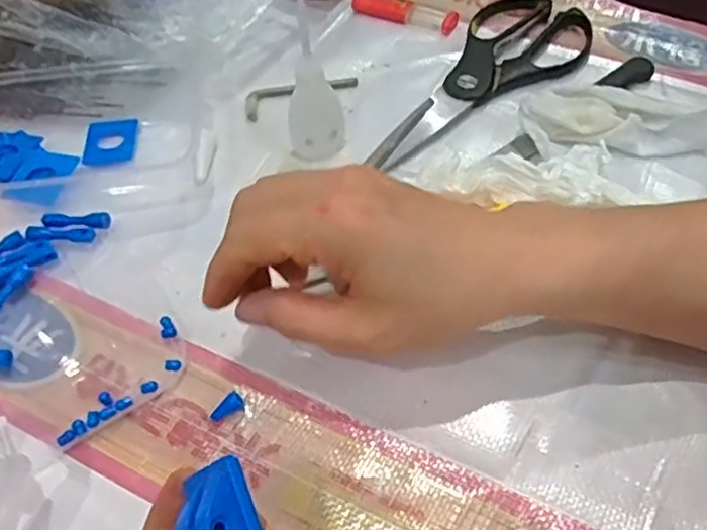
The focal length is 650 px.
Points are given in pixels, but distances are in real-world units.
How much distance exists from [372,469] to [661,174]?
10.06 inches

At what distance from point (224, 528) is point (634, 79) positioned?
0.396m

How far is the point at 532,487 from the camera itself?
28.3cm

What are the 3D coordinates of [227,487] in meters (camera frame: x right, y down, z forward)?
(-0.043, 0.077, 0.229)

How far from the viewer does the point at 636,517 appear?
10.75 inches

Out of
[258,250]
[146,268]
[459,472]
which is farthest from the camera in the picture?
[146,268]

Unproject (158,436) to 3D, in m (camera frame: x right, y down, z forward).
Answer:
(-0.091, 0.080, 0.311)

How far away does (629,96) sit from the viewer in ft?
1.306

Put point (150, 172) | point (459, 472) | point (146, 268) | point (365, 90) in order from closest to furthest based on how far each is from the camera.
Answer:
point (459, 472) < point (146, 268) < point (150, 172) < point (365, 90)

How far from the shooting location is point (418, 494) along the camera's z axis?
28.5 centimetres

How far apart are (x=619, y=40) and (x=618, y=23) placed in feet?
0.069

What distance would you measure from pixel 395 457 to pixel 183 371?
0.374 ft

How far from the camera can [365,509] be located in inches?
11.13

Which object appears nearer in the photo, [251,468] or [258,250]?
[258,250]

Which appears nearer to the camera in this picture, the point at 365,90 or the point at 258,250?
the point at 258,250

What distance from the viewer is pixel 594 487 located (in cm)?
28.2

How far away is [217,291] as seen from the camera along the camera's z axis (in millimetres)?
281

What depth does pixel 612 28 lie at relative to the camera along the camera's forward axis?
0.487 m

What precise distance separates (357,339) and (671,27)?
38.7cm

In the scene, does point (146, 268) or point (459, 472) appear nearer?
point (459, 472)

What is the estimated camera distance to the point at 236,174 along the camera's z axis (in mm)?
416

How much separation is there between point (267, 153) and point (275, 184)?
0.146 metres

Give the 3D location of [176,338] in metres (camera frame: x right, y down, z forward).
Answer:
(-0.090, 0.038, 0.339)
